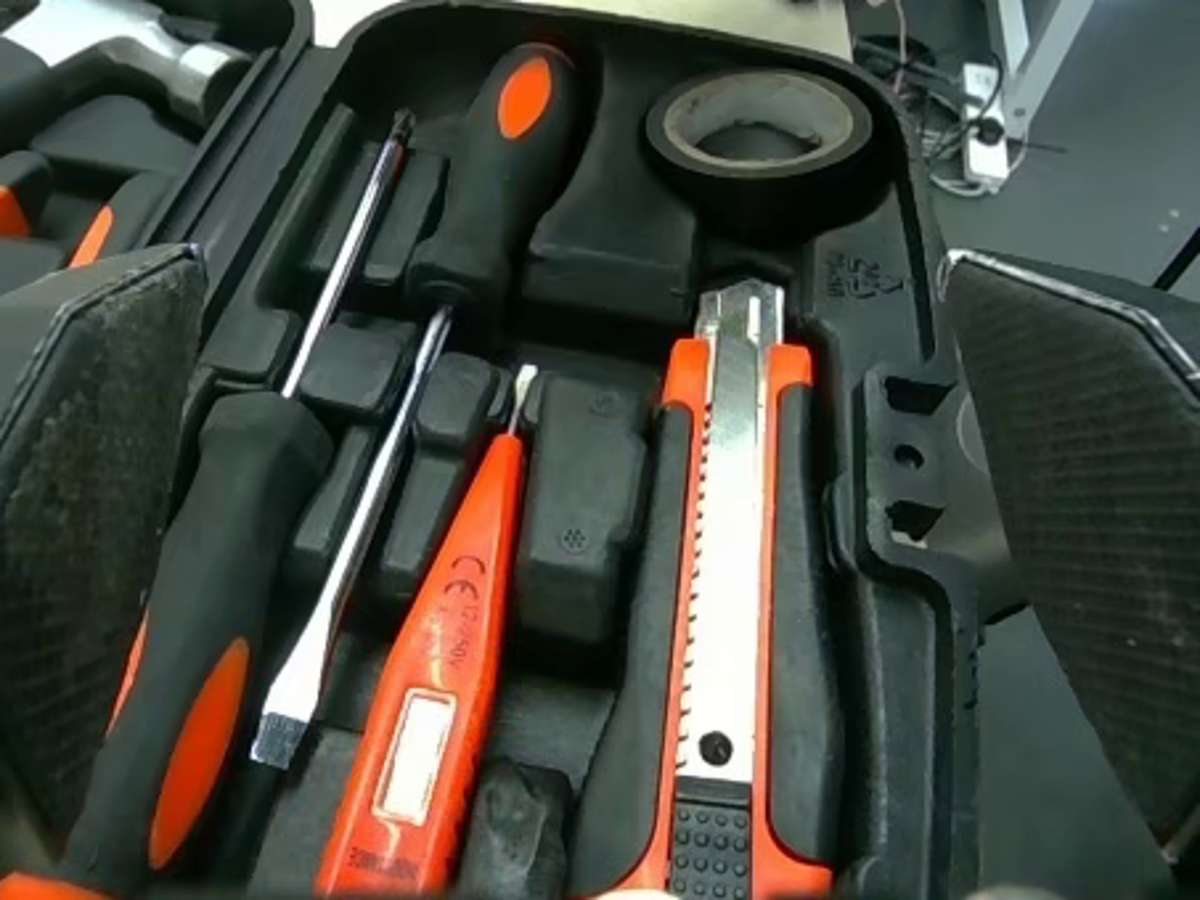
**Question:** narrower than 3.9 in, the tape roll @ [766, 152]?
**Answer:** Yes.

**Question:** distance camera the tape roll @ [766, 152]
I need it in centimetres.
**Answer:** 23.6 cm.

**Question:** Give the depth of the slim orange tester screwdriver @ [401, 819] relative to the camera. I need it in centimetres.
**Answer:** 14.6 cm.

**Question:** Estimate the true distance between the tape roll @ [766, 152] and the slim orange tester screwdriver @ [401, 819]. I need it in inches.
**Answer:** 6.3 in.

